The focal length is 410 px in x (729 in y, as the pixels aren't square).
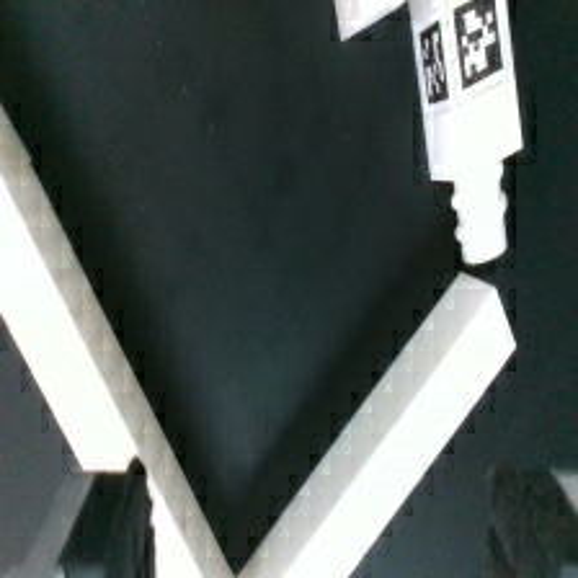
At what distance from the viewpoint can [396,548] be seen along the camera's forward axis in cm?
22.7

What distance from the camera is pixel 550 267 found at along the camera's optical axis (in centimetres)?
22.7

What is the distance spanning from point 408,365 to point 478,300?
37mm

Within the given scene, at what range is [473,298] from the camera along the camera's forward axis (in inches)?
7.79

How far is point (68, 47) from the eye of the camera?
18.0 cm

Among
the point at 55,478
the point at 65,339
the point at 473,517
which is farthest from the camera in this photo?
the point at 473,517

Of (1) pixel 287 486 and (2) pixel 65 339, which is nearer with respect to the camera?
(2) pixel 65 339

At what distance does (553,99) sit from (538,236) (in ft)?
0.14

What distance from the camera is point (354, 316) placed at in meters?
0.21

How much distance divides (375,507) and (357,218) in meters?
0.08

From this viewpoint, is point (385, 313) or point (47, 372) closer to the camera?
point (47, 372)

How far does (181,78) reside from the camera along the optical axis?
0.621 ft

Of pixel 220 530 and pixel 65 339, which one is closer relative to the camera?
pixel 65 339

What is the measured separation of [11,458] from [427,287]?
0.687ft

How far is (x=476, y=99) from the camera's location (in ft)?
0.59

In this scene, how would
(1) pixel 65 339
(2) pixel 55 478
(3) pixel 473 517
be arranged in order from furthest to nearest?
(3) pixel 473 517 → (2) pixel 55 478 → (1) pixel 65 339

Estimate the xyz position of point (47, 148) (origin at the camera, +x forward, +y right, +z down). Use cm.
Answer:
(18.2, -10.9, -3.4)

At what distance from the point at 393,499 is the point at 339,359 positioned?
46mm

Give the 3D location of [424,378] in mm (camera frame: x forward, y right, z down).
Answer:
(194, 62, 25)

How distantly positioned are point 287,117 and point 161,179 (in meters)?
0.06

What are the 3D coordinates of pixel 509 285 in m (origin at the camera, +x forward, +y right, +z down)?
(0.224, 0.119, 0.000)

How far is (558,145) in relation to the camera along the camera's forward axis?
222 mm

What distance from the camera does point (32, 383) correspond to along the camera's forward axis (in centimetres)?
19.0
